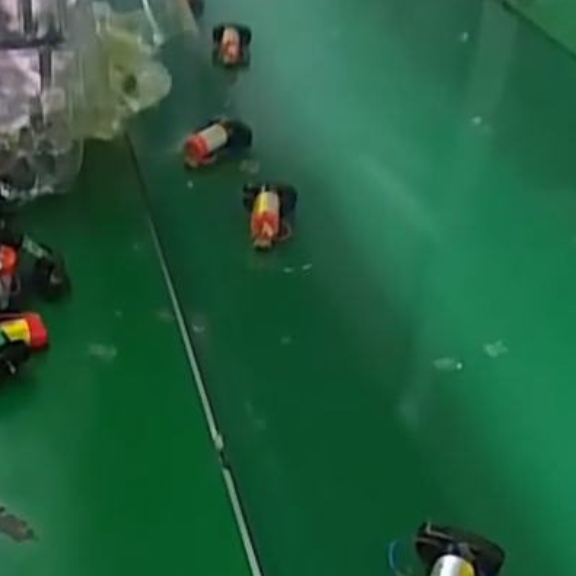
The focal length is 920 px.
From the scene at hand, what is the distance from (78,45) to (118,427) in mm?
207

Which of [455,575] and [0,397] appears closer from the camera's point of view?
[455,575]

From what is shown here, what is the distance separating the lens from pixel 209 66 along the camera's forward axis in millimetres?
764

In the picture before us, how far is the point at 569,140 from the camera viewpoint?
685mm

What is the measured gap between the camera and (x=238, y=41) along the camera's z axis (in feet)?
2.549

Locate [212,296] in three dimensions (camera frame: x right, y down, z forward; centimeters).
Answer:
(-4.3, 0.5, 51.6)

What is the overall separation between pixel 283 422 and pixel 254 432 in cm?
1.5

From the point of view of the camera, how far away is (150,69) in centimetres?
64.9

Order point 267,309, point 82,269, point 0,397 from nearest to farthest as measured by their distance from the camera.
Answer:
point 0,397
point 267,309
point 82,269

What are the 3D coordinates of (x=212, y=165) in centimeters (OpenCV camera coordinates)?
(-5.2, -8.4, 63.2)

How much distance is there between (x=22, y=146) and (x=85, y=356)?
0.458ft

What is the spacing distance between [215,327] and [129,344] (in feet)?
0.161

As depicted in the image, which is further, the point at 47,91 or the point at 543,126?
the point at 543,126

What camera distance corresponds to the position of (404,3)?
1018 millimetres

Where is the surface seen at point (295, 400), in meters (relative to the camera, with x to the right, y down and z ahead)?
(0.003, 0.054, 0.438)

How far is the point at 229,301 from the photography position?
1.653 feet

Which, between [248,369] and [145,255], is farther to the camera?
[145,255]

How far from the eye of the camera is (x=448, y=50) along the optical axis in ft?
3.213

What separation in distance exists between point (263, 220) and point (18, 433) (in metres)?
0.199

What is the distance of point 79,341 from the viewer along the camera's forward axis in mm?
445

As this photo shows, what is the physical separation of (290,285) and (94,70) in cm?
16.6

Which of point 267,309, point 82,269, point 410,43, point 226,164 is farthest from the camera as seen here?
point 410,43

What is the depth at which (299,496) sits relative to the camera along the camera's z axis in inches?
16.53
